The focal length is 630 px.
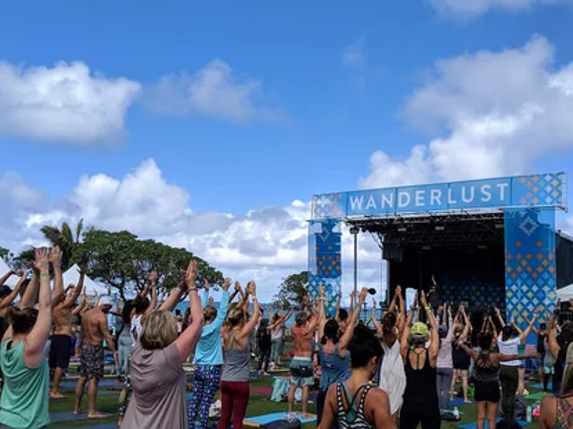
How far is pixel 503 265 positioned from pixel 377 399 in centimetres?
2940

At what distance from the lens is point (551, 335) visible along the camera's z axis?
7662mm

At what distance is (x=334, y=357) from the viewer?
7.37 m

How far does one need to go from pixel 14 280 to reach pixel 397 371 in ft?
76.8

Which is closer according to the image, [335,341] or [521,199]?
[335,341]

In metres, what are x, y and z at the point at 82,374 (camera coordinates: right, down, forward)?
(-3.03, 2.37, 9.57)

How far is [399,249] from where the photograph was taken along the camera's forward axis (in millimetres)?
29854

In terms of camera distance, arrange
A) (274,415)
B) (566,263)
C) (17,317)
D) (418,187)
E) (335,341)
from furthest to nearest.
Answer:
1. (566,263)
2. (418,187)
3. (274,415)
4. (335,341)
5. (17,317)

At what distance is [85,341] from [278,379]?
429 centimetres

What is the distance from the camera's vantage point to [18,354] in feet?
13.8

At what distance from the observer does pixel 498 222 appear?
24.1 metres

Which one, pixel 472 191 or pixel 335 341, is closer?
pixel 335 341

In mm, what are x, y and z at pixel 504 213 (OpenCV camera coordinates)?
(7545, -22, 21579)

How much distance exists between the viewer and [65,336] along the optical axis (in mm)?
11165

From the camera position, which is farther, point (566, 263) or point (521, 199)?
point (566, 263)

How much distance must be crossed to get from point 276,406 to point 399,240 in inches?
727

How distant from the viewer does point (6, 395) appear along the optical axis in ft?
13.8

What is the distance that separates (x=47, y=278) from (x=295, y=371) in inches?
249

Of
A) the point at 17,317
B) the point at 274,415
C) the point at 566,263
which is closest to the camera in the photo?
the point at 17,317

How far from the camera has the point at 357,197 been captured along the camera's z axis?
1001 inches

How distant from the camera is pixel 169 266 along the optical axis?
140 feet

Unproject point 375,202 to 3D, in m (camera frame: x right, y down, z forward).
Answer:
(3.56, -0.47, 24.97)

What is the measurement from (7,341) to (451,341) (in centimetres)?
791
